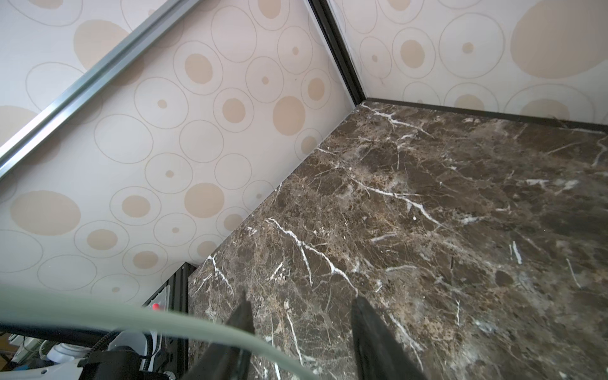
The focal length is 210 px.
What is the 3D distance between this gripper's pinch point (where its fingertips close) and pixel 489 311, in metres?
0.26

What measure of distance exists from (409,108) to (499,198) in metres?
0.28

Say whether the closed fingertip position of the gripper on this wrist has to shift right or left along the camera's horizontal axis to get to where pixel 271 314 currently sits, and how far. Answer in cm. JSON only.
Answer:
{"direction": "left", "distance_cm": 5.6}

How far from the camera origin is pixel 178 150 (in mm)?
535

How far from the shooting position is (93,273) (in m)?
0.55

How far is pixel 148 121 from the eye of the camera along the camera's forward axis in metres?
0.49

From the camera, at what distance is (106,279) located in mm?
572

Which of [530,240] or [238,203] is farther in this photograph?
[238,203]

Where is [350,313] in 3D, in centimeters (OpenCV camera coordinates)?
(6.8, 17.1, 31.0)

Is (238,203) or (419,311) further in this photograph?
(238,203)

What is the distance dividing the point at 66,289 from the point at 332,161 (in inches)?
29.24

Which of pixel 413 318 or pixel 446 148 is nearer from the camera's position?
pixel 413 318

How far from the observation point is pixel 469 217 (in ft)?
0.98

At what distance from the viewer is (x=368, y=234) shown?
0.37 meters

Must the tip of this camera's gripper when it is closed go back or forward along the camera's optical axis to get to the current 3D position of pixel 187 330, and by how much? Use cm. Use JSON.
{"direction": "back", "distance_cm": 3.5}

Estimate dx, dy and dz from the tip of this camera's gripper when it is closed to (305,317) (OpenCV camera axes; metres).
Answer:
(0.005, 0.146, 0.248)

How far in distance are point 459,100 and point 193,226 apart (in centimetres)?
72.4

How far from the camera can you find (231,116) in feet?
1.84

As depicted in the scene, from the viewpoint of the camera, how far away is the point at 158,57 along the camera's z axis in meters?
0.46

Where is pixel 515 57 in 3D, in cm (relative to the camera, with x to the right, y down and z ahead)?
(32.3, -18.6, 32.5)

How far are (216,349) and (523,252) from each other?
1.096 ft

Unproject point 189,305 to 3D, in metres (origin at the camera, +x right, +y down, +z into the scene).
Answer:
(-0.278, 0.272, 0.523)

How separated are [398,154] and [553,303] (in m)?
0.29

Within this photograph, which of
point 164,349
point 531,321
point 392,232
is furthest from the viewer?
point 164,349

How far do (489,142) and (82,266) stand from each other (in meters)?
0.92

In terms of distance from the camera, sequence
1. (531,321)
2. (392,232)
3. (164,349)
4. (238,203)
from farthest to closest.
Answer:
1. (238,203)
2. (164,349)
3. (392,232)
4. (531,321)

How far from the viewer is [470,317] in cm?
23.8
